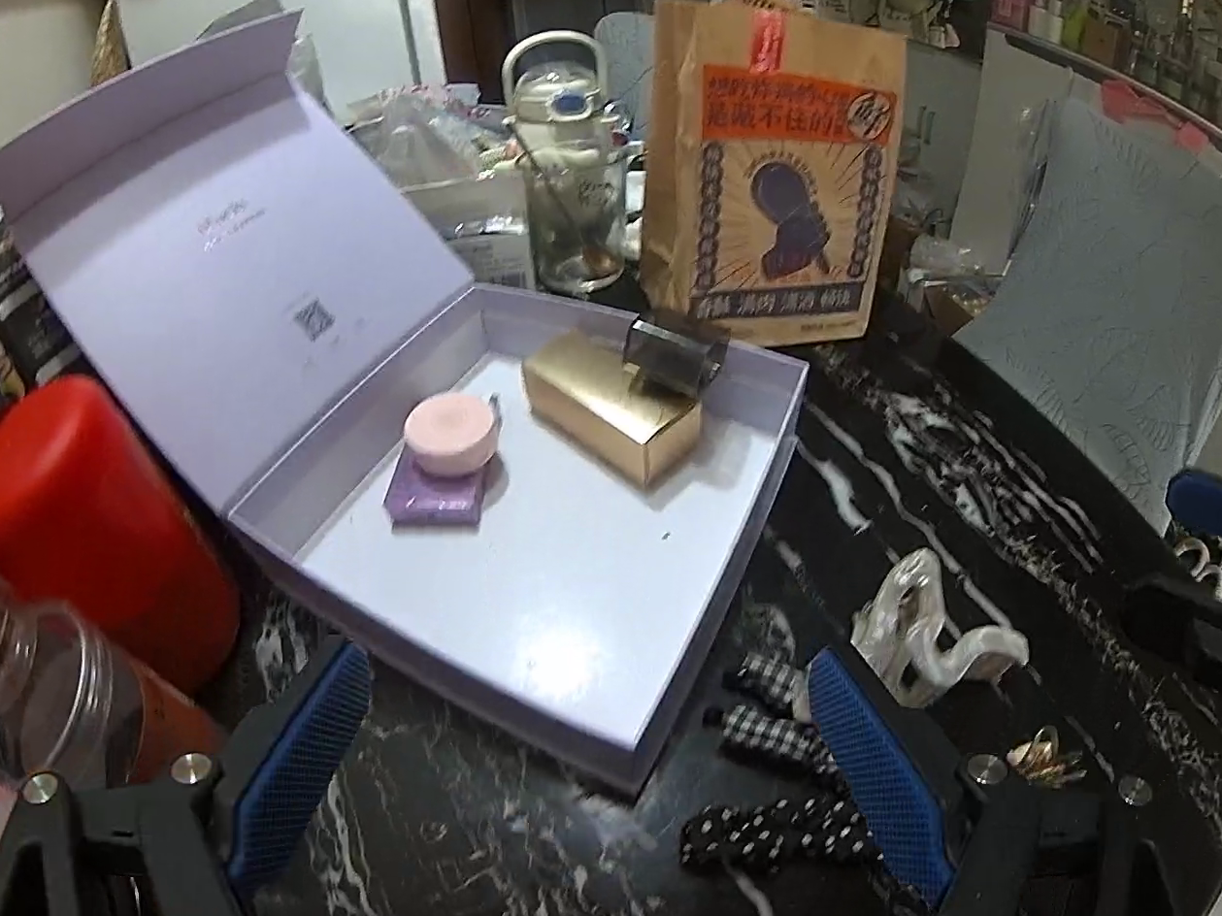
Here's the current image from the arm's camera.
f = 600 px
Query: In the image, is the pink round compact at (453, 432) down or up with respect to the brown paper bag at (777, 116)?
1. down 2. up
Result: 1
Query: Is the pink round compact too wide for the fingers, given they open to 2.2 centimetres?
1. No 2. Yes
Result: 2
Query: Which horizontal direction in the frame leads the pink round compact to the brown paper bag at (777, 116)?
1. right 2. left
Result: 1
